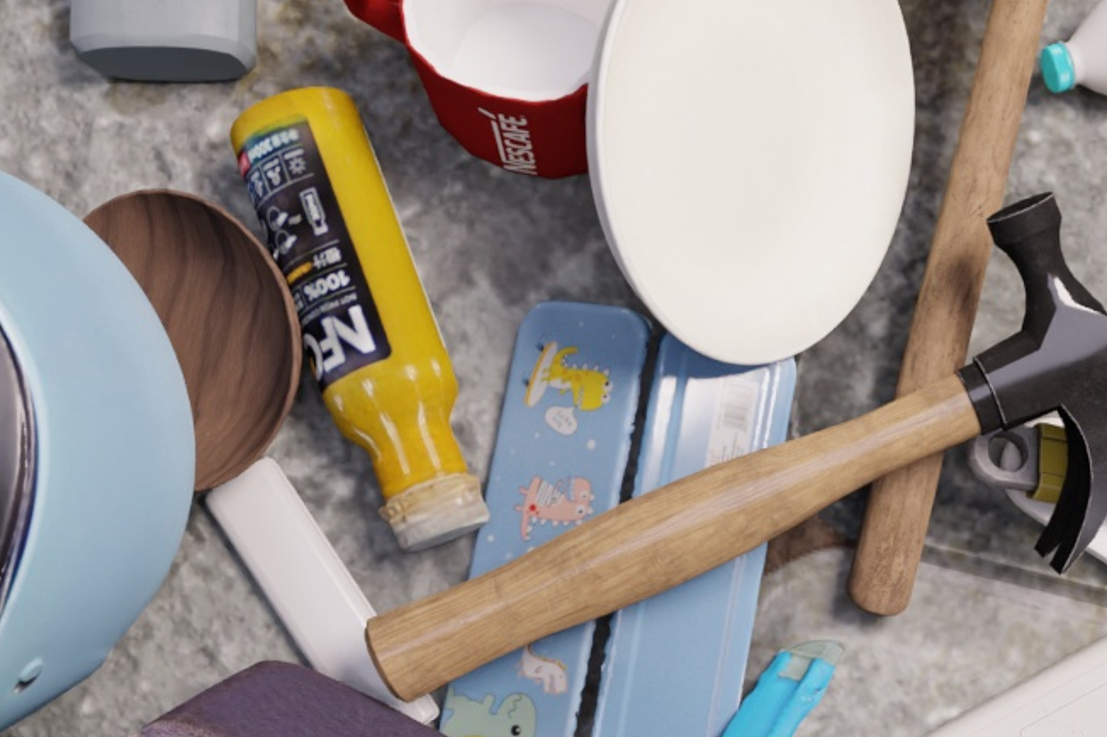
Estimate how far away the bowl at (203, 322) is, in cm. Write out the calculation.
Opposite edges: (131, 192), (246, 471)
Real size ≈ 12.2 cm
Apparent size = √((246 − 131)² + (471 − 192)²) = 302 px
Focal length ≈ 1560 px
Distance = focal length × real size / apparent size = 1560 × 12.2 / 302 = 63.0 cm
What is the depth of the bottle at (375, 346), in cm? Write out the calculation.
Opposite edges: (281, 91), (445, 542)
Real size ≈ 19.5 cm
Apparent size = √((445 − 281)² + (542 − 91)²) = 480 px
Distance = focal length × real size / apparent size = 1560 × 19.5 / 480 = 63.4 cm
